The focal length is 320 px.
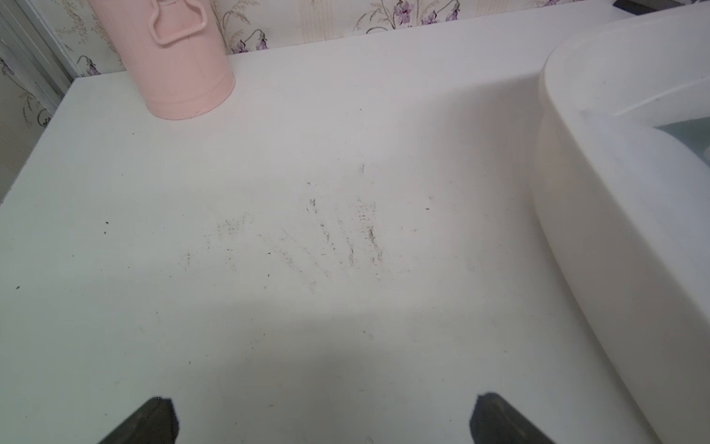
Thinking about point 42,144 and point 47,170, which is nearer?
point 47,170

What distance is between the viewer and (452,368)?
163 millimetres

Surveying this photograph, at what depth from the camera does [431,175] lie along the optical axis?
0.789 ft

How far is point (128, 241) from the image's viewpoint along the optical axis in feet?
0.706

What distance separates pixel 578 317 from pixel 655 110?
15.8 cm

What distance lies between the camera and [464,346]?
17.0 cm

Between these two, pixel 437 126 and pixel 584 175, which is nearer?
pixel 584 175

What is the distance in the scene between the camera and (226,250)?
20.8 cm

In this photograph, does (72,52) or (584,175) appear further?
(72,52)

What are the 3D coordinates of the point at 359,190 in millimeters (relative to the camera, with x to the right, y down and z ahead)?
(2, -21, 234)

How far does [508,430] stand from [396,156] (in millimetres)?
198

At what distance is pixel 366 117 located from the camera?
284mm

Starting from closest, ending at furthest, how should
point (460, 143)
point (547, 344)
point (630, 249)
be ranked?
1. point (630, 249)
2. point (547, 344)
3. point (460, 143)

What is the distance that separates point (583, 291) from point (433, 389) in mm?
87

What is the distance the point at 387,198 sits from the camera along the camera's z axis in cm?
22.9

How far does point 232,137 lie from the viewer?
27.6cm

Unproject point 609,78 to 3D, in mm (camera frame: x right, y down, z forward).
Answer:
(154, -82, 210)

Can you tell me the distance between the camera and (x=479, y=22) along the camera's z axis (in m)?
0.389

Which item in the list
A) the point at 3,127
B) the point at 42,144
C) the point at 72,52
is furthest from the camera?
the point at 72,52

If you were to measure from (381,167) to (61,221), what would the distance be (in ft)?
0.834

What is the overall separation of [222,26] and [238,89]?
0.095 meters

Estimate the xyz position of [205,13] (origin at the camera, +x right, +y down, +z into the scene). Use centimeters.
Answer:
(-12.5, -16.2, 25.6)

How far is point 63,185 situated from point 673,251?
1.246 ft
